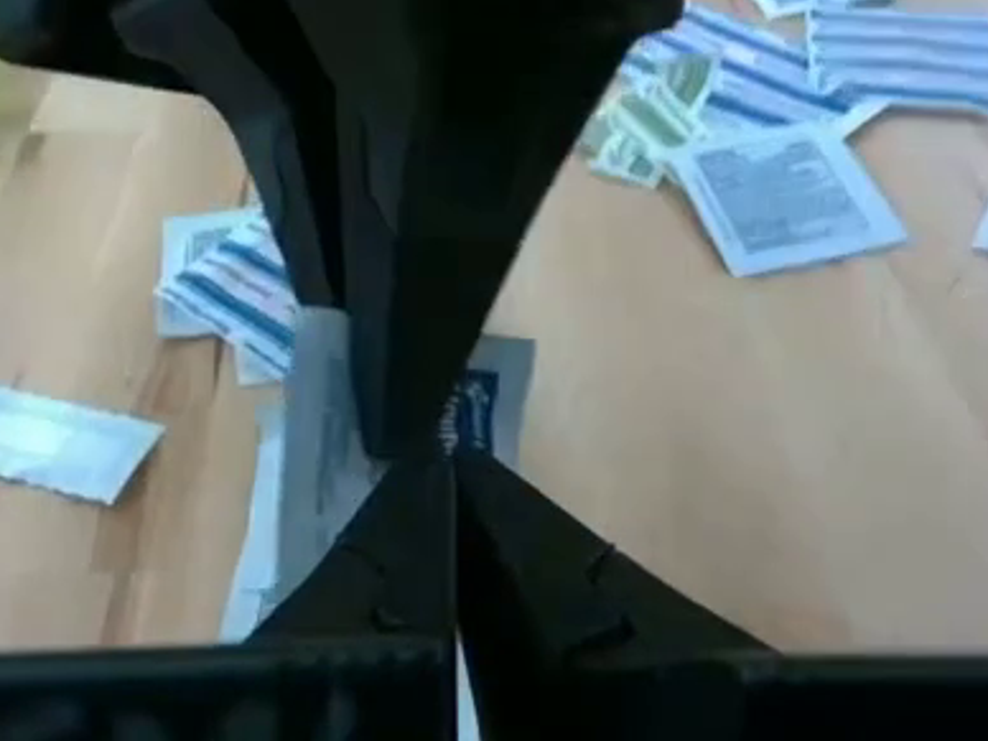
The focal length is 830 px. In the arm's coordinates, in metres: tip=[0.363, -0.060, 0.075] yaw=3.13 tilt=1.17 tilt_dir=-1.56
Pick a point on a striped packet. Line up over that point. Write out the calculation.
Striped packet: at (912, 59)
Going straight down, the gripper lands at: (465, 686)
Error right in the picture: about 0.160 m
Error up in the picture: about 0.188 m
Picture right, in the arm's axes = (cos(yaw), sin(yaw)) = (cos(3.13), sin(3.13)) = (-1.000, 0.012)
Picture up, in the arm's axes = (-sin(yaw), cos(yaw)) = (-0.012, -1.000)
Move = error right * picture right + error up * picture up = 0.160 * (-1.000, 0.012) + 0.188 * (-0.012, -1.000) = (-0.162, -0.186) m
Goal = tip + move = (0.363, -0.060) + (-0.162, -0.186) = (0.201, -0.246) m
Length of the move = sqrt((-0.162)^2 + (-0.186)^2) = 0.247 m
Lined up before the move (within 0.02 m)? 0.247 >= 0.02, so no
